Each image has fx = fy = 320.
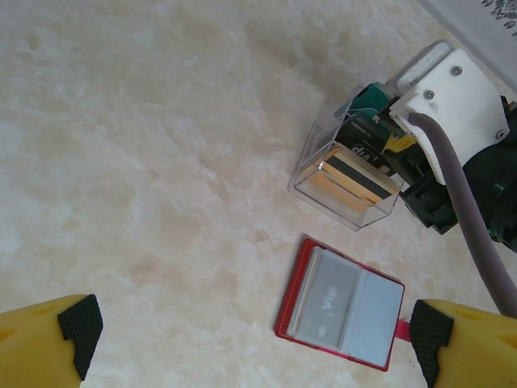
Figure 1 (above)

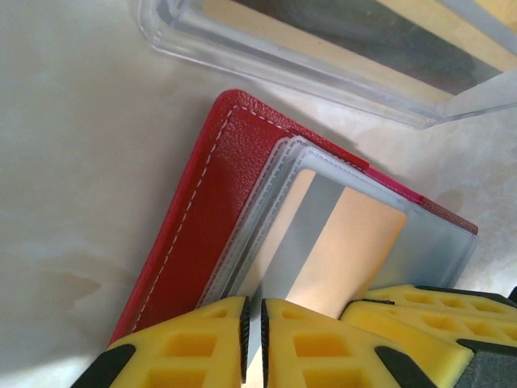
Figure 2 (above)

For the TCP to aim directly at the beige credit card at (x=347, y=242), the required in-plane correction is 30 mm right and 13 mm up.
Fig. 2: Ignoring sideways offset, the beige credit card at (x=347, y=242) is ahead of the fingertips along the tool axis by 17 mm.
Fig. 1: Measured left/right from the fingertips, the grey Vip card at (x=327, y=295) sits 77 mm right.
